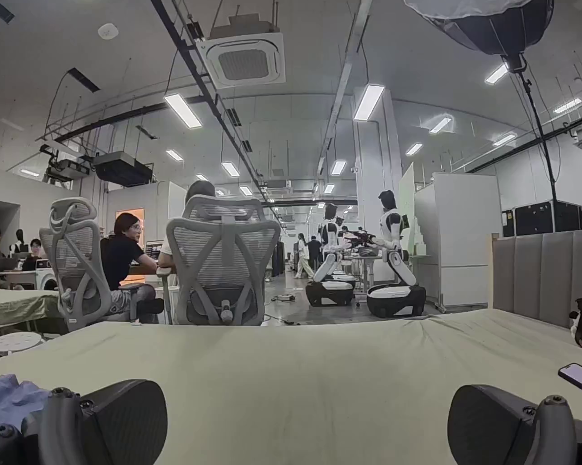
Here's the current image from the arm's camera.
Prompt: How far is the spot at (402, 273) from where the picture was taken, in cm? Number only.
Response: 285.8

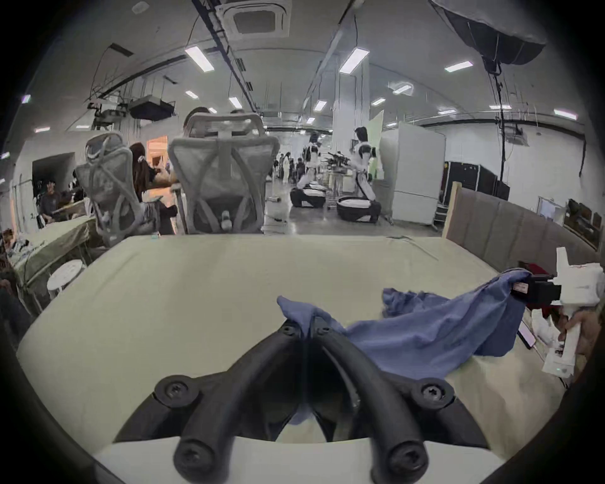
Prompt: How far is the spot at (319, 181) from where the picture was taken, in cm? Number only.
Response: 397.1

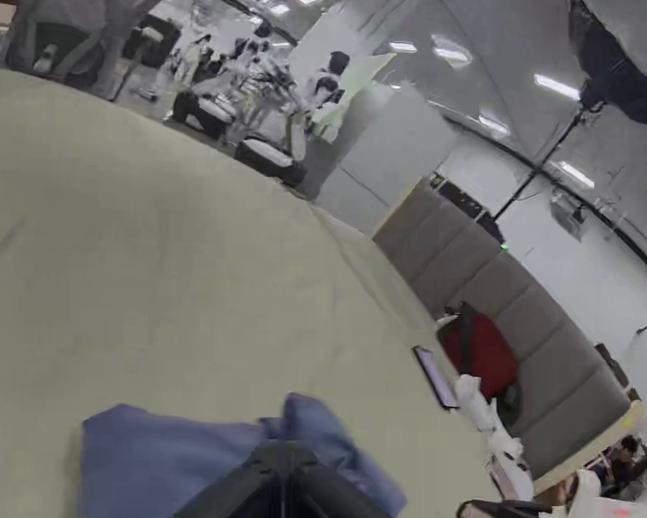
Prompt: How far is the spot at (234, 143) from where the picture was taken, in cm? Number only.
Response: 337.2

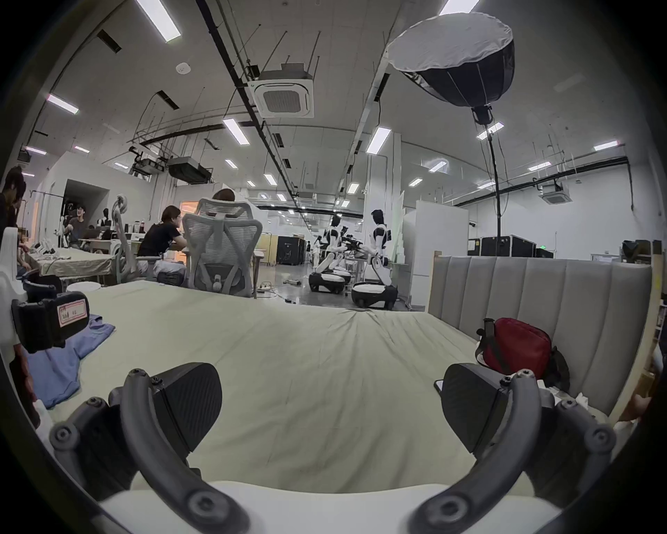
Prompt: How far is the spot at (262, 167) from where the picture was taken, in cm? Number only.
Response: 664.4

